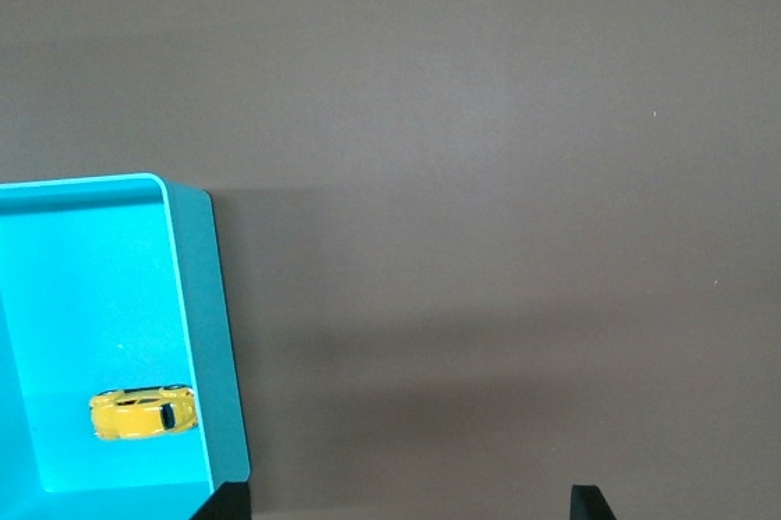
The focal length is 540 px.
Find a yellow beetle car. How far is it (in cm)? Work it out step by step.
Position in the image: (147, 410)
Edges: (141, 387), (145, 437)
Size in the image = sqrt((145 - 141)**2 + (437 - 387)**2) = 50 px
Real size ~ 5.0 cm
Depth = focal length * real size / size in the image = 540 * 5.0 / 50 = 54.0 cm
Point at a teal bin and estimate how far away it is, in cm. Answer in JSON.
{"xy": [110, 285], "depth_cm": 53.1}
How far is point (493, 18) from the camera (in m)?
0.49
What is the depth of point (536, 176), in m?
0.51
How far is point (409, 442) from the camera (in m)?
0.56
